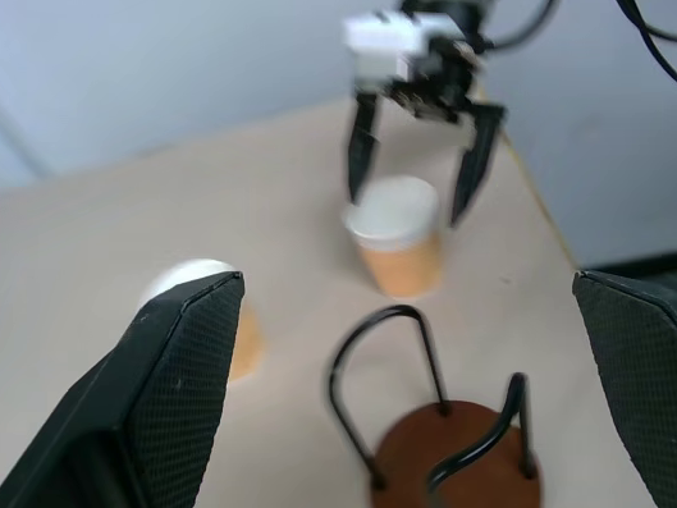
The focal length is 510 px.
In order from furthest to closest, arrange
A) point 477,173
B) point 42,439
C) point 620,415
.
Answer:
point 477,173 → point 620,415 → point 42,439

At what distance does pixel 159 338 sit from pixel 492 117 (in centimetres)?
28.9

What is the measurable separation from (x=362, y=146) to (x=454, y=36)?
95 millimetres

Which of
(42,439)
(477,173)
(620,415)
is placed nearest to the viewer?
(42,439)

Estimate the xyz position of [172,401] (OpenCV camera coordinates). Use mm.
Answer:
(-23, 20, 69)

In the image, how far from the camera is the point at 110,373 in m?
0.066

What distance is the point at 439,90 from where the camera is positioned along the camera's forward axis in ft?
1.077

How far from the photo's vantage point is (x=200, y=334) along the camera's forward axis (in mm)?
80

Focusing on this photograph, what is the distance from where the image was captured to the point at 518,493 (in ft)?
0.917

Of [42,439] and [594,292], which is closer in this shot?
[42,439]

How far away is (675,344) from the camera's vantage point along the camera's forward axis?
0.227ft

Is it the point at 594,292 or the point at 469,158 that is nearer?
the point at 594,292

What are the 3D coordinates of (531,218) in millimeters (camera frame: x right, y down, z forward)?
(167, -31, 430)

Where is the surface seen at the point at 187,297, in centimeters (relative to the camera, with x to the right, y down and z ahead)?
(-2.4, 0.7, 8.1)

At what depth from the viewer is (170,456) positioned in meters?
0.069

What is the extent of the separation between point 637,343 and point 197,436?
0.071m

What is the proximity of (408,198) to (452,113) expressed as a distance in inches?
2.86

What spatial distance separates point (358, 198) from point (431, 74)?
100mm

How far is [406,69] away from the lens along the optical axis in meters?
0.299

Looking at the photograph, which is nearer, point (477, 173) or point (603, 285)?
point (603, 285)

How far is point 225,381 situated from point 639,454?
7.0 cm

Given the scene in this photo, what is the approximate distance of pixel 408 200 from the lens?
384mm

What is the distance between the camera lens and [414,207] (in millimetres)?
378
